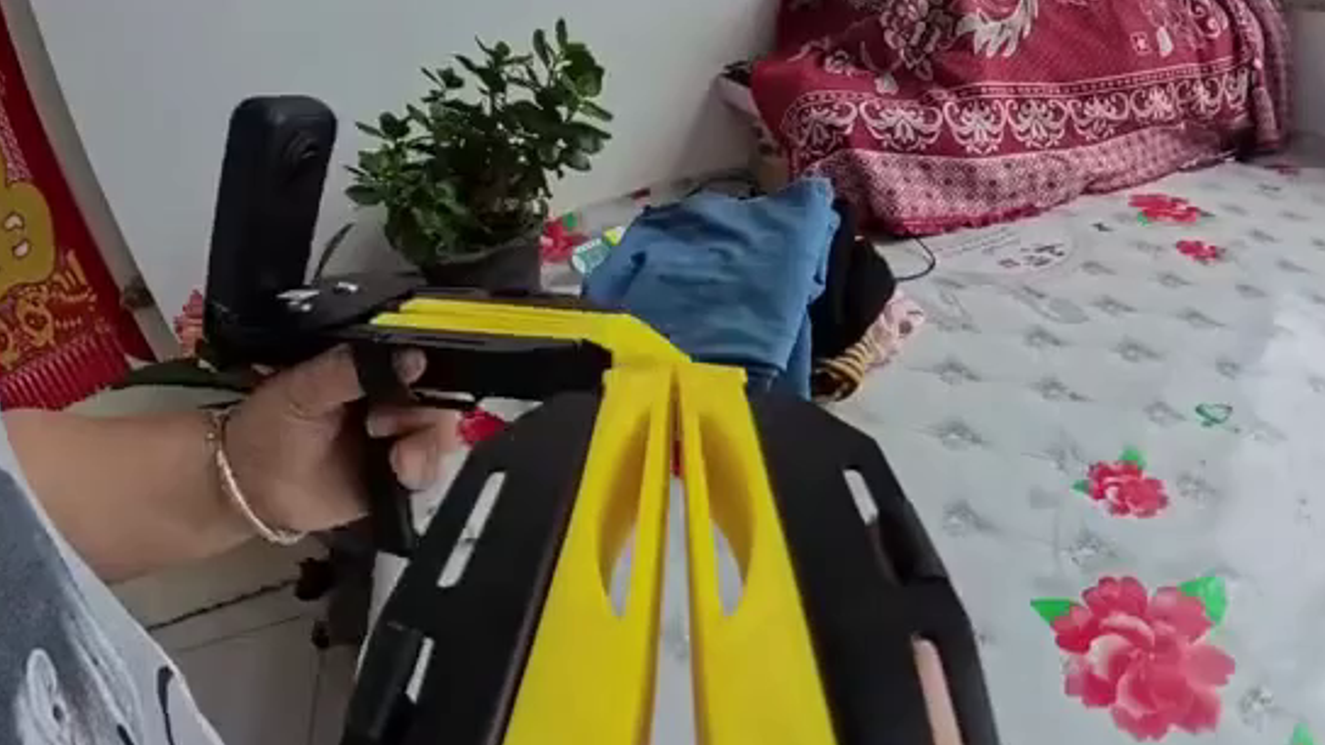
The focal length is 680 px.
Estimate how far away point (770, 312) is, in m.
0.60
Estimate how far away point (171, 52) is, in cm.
103.3
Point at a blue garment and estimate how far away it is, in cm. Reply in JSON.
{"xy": [724, 278], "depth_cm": 63.9}
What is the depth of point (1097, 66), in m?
0.92
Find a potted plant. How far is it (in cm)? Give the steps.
Location: (456, 181)
Endpoints: (395, 250), (603, 73)
Size in the image = √((603 − 395)² + (250 − 73)²) = 273 px
Actual size ≈ 33.9 cm
Distance from the camera = focal length × actual size / size in the image = 680 × 33.9 / 273 = 84.4 cm
